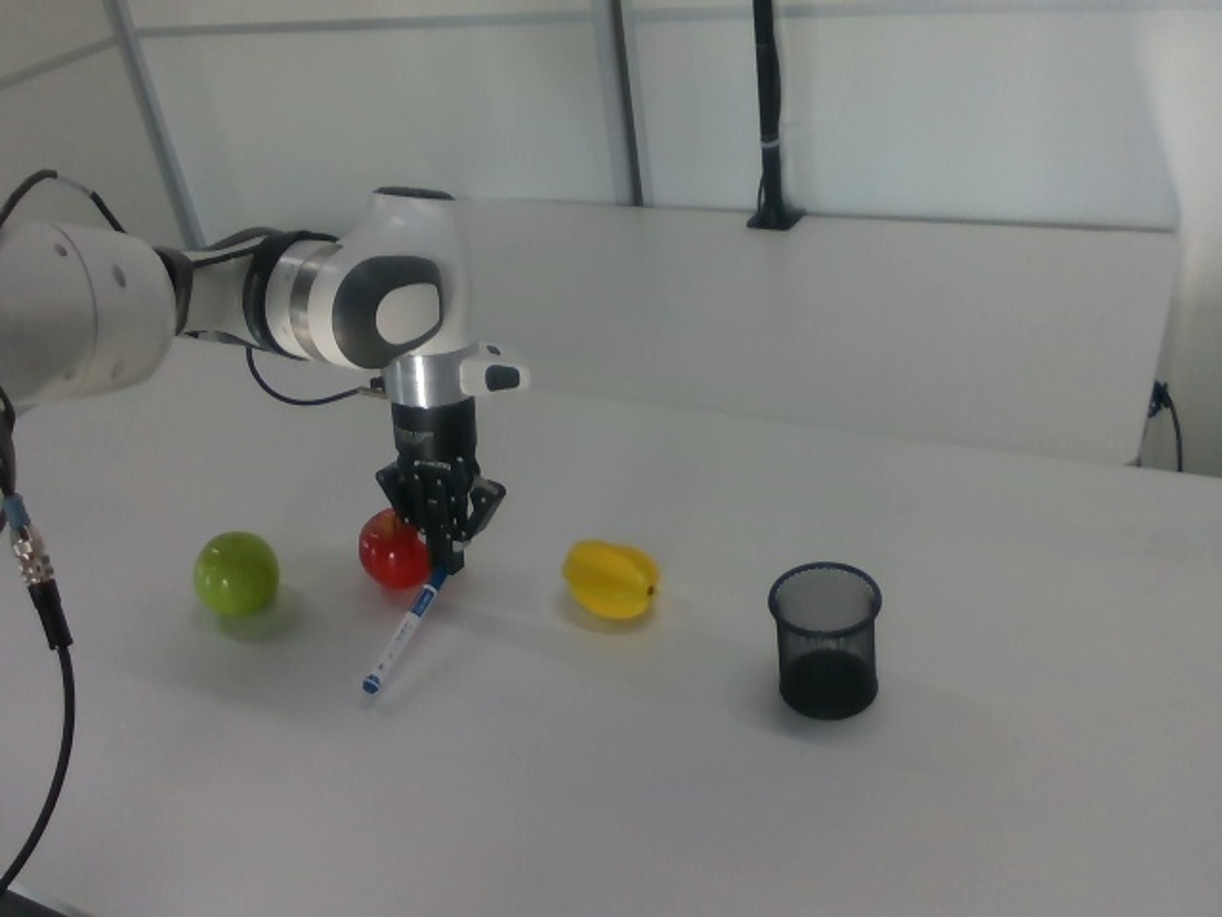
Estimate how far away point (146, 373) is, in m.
0.740
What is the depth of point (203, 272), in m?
0.896
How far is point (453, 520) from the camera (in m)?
1.075
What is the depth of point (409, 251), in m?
0.931
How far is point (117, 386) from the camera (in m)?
0.733
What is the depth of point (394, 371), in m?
0.998
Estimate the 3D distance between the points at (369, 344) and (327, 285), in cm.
5.5
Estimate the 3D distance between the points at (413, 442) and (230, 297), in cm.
20.0
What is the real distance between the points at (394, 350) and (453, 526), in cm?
21.7
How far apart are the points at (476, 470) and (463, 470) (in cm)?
1.7
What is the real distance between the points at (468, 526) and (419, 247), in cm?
26.7
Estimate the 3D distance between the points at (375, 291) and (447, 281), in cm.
9.4
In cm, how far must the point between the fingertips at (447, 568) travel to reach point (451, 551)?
3.0
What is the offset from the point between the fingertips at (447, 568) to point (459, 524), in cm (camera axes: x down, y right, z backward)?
-4.4, 1.5, 2.8
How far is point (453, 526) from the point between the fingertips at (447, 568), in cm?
6.0
